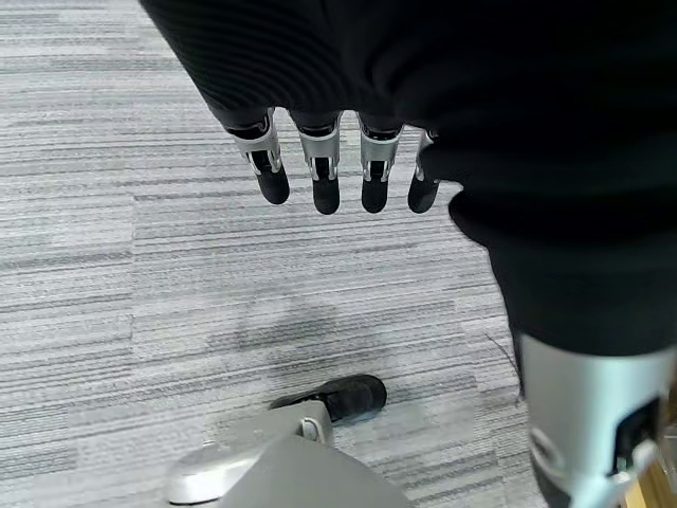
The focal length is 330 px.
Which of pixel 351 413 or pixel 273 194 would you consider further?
pixel 351 413

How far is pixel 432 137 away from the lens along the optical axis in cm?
7.0

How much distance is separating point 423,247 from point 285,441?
18.40 inches

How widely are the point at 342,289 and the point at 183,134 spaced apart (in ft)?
1.339

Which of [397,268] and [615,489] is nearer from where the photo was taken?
[615,489]

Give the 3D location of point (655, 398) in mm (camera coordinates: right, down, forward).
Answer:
(58, 24, 62)

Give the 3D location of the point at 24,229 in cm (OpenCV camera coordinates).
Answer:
(-51.7, -7.1, 53.0)

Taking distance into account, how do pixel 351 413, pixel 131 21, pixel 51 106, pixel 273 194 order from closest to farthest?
pixel 273 194 < pixel 351 413 < pixel 51 106 < pixel 131 21

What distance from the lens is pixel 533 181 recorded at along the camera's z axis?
55mm

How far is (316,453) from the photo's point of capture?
199 mm

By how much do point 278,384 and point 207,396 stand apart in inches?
4.13

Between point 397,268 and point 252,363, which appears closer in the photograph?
point 252,363

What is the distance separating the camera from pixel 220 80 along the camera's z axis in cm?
8.4

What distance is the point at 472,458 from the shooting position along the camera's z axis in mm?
528

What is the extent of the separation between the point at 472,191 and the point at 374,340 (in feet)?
1.680

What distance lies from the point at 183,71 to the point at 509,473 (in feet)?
3.034

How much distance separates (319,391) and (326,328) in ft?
0.324

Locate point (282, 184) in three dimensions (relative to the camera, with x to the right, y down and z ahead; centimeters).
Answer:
(-3.3, -4.6, 17.2)

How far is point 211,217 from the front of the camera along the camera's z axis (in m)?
0.576

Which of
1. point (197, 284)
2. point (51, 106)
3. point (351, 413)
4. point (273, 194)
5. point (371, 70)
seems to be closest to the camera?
point (371, 70)

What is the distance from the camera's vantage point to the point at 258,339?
1.751 ft

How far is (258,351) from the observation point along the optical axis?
1.735 feet

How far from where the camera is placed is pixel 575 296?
5.8 cm
